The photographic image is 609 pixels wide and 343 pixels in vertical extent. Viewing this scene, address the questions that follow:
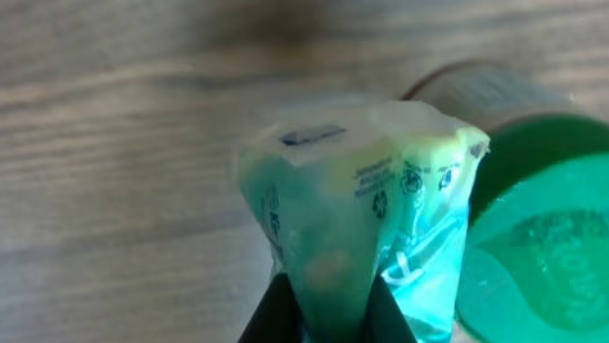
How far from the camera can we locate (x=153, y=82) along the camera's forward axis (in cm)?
16.7

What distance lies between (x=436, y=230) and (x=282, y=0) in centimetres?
10.7

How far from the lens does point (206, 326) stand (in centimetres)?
22.9

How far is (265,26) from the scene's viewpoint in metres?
0.156

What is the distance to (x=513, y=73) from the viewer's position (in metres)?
0.161

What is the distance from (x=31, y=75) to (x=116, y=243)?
8.3 cm

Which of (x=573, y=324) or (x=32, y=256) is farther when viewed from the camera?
(x=32, y=256)

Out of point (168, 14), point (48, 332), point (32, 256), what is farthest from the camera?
point (48, 332)

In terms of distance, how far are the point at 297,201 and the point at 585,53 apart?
15.2 centimetres

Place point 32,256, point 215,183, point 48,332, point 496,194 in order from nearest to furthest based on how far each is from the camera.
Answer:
point 496,194 < point 215,183 < point 32,256 < point 48,332

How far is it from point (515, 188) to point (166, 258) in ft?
0.550

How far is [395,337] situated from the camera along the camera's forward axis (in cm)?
6.5

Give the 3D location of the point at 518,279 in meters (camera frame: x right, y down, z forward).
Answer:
(0.053, 0.027, 0.102)

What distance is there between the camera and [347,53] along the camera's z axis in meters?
0.160

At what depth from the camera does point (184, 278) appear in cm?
21.4

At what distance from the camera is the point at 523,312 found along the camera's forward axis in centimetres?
10.7

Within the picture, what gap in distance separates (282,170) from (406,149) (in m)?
0.024

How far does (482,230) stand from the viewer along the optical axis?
0.315 feet

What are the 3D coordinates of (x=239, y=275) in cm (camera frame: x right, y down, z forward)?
(-3.2, 5.2, 21.2)

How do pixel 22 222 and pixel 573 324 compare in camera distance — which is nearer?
pixel 573 324

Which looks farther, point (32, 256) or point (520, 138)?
point (32, 256)

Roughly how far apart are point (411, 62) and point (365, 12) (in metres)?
0.027

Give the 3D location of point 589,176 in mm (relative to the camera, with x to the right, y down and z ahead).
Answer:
(63, 1, 89)
